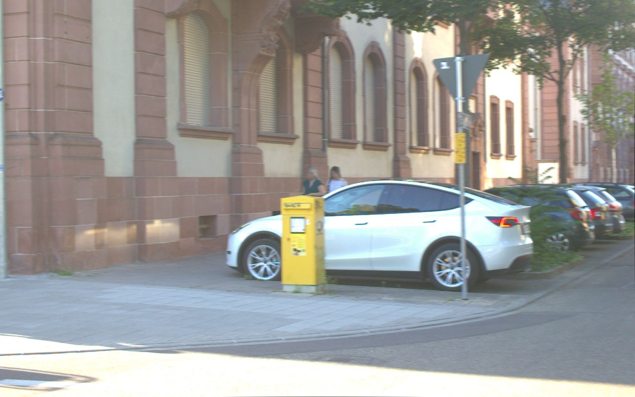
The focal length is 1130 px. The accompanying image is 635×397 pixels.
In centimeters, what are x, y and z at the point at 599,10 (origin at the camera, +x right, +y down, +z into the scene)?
(788, -508, 3147)

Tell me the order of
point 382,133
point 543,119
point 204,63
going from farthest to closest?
point 543,119 → point 382,133 → point 204,63

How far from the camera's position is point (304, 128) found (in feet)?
86.5

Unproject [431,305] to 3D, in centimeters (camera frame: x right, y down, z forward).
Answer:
(146, 138, 1419)

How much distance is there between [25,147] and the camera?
17.1 meters

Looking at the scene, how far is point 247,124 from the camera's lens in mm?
23247

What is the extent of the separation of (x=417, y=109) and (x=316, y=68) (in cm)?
840

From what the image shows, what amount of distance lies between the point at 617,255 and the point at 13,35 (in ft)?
43.4

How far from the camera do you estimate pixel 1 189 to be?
1707 centimetres

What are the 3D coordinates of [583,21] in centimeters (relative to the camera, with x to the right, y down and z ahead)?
(741, -474, 3132)

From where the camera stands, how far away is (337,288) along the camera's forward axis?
51.4 ft

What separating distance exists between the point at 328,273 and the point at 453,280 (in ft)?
6.23

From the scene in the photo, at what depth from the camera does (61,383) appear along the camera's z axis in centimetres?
884

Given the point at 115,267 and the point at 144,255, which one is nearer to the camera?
the point at 115,267

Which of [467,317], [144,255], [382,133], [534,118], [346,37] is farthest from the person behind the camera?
[534,118]

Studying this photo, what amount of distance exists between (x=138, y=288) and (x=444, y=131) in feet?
76.6

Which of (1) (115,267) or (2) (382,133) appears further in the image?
(2) (382,133)

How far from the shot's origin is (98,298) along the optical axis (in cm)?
1430

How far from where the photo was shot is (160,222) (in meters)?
19.7

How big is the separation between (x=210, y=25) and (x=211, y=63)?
2.45 ft

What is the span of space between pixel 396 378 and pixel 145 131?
1166cm

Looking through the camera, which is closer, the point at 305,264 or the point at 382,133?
the point at 305,264

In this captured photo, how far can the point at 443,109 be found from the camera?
37.4m
